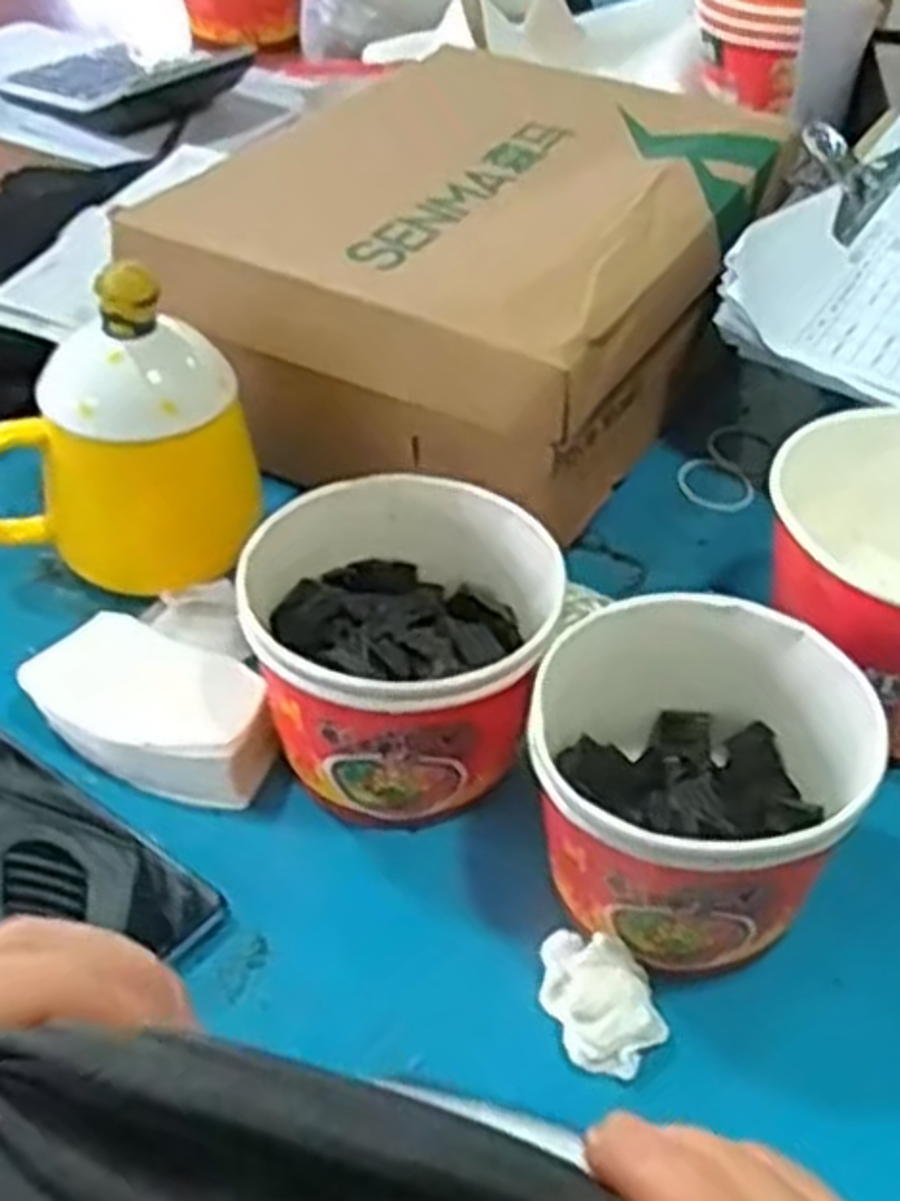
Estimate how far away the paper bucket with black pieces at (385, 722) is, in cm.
49.3
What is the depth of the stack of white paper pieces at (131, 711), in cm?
50.0
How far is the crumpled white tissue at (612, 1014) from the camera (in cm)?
42.7
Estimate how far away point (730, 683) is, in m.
0.411
